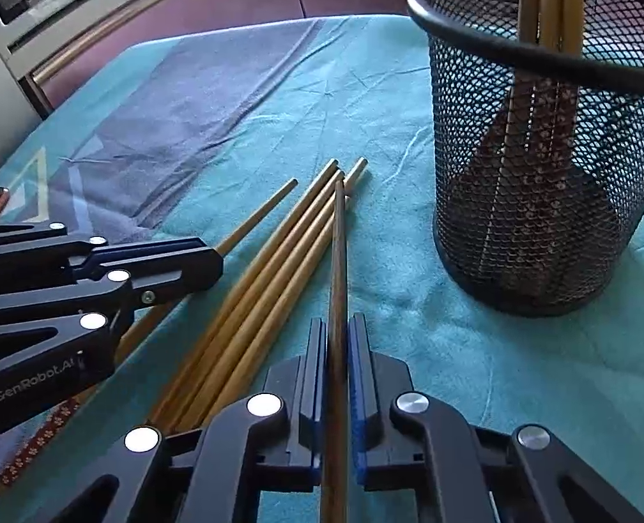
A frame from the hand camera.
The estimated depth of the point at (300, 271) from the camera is 15.5 cm.
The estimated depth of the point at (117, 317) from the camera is 11.2 cm.
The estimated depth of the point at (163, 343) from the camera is 15.4 cm.
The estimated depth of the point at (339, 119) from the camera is 21.6 cm.
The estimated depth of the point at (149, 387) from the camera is 14.3 cm.
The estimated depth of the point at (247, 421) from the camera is 7.5 cm.
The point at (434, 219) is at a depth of 15.6 cm.
